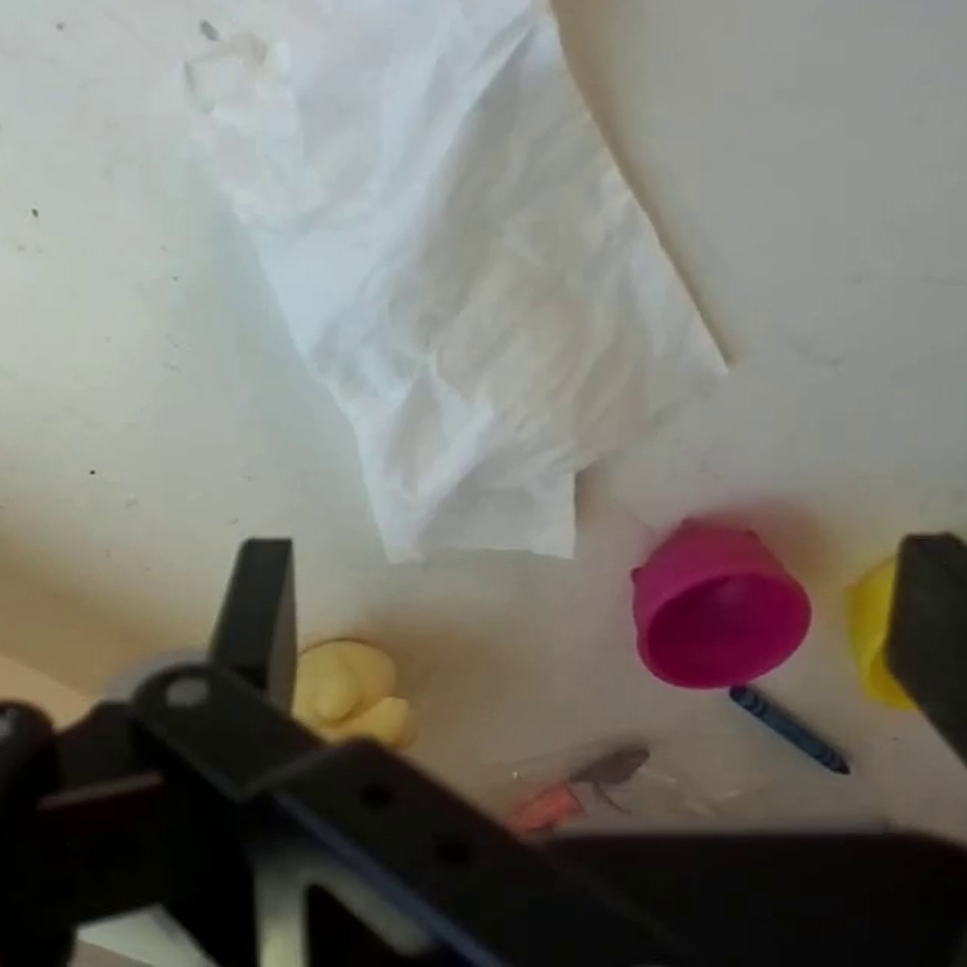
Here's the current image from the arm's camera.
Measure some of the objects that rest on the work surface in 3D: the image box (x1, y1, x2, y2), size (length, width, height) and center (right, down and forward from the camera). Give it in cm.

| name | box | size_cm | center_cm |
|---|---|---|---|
| pink plastic cup | [630, 521, 810, 688] | [6.4, 5.8, 3.1] | [8.0, 4.1, 40.3] |

